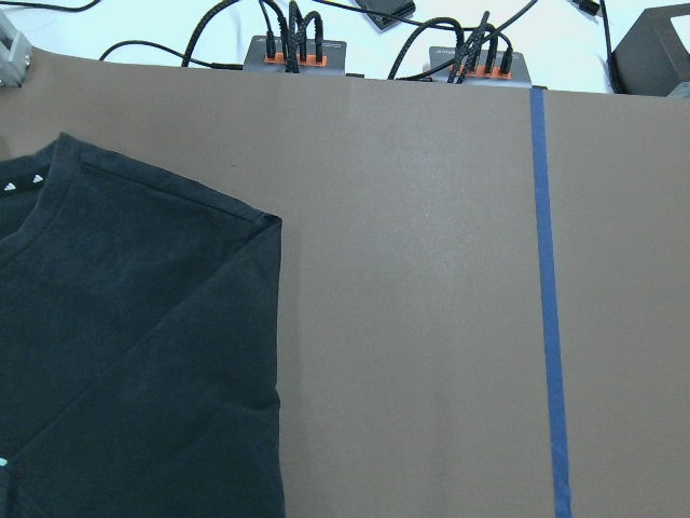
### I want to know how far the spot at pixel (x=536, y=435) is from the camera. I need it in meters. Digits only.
0.298

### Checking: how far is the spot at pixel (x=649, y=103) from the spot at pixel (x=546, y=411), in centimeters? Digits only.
24.8

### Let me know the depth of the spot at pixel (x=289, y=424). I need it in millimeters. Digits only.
299

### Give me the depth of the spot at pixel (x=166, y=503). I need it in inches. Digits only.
11.0

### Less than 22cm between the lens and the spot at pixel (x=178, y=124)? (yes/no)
No.

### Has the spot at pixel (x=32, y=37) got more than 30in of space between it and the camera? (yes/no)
No.

